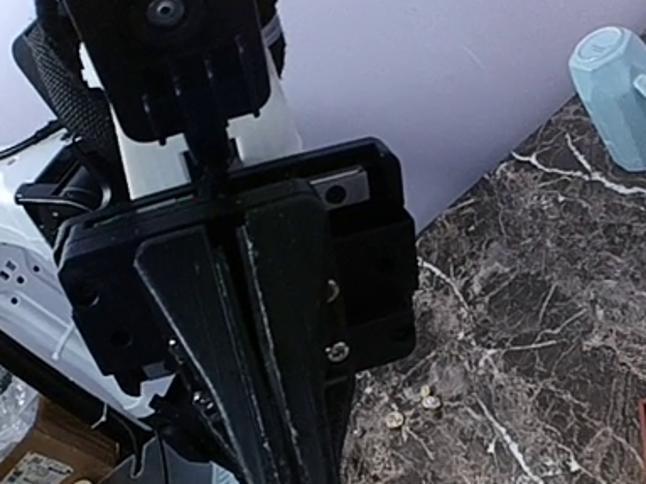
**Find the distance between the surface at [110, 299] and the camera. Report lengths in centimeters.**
15.1 centimeters.

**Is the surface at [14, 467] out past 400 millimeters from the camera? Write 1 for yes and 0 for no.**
1

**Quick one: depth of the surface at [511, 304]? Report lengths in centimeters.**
47.6 centimeters.

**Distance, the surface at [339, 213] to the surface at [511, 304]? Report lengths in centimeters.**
34.8 centimeters.

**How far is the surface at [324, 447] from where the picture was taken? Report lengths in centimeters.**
10.6 centimeters.

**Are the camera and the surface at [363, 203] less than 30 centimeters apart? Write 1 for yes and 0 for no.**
1

